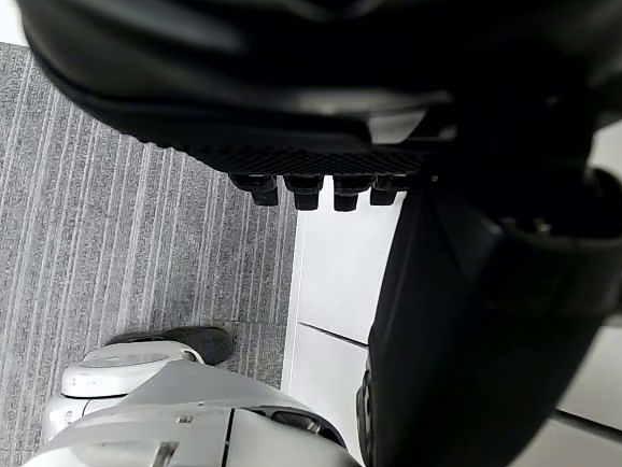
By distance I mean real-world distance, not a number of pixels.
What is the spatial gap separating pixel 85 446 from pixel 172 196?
572 millimetres

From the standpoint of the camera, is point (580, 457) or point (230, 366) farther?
point (230, 366)

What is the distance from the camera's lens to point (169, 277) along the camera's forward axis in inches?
22.39

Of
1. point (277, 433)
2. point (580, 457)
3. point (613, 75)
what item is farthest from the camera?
point (580, 457)

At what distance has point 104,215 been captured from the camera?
56.4cm

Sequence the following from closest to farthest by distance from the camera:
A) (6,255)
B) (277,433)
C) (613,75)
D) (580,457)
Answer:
(613,75) → (277,433) → (580,457) → (6,255)

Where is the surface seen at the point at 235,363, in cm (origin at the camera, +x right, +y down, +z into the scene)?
(-13.7, 23.3, 56.9)

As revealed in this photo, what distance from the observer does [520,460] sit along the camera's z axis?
0.453 ft

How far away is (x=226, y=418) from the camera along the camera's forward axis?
7.3 cm

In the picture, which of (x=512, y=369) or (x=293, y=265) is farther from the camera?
(x=293, y=265)

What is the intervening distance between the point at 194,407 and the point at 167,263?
537mm

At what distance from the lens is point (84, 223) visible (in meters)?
0.555

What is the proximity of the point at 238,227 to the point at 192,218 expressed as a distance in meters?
0.081

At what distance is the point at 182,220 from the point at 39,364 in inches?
12.49

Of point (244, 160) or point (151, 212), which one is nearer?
point (244, 160)

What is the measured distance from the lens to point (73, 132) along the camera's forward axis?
1.885 ft

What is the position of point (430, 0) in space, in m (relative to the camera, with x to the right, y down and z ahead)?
(0.014, -0.027, 0.039)

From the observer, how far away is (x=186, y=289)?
0.571 metres

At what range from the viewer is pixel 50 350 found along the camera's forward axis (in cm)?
51.8

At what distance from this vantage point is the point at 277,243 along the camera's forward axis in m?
0.614

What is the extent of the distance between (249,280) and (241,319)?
0.071 m

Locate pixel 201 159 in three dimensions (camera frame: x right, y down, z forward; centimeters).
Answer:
(-2.7, -1.8, 8.2)

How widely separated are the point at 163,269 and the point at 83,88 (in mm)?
566
